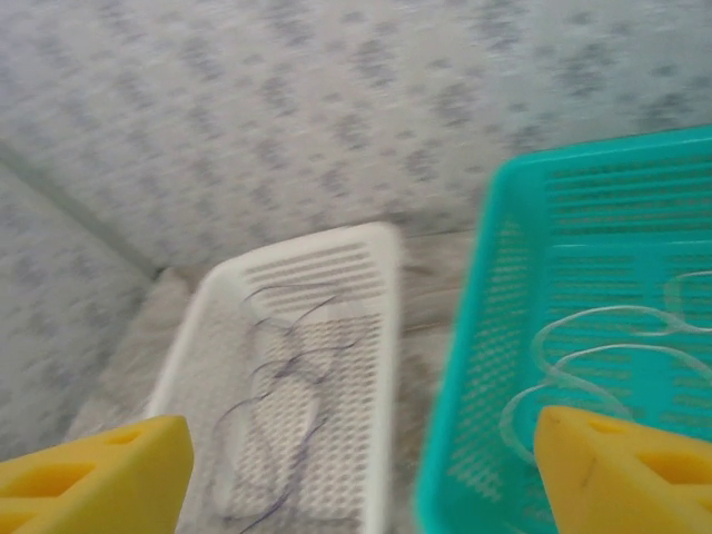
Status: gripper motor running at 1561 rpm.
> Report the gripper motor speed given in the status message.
The gripper motor speed is 1561 rpm.
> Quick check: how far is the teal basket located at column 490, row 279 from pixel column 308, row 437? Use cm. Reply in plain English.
I'd say 24.8cm.
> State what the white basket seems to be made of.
The white basket seems to be made of plastic.
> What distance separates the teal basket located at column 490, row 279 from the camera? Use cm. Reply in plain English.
36.9cm or so.
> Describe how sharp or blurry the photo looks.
The photo looks soft and blurry overall.
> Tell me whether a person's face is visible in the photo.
No, there is no face visible in the photo.
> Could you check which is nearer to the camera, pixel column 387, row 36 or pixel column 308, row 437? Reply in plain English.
Pixel column 387, row 36 is closer.
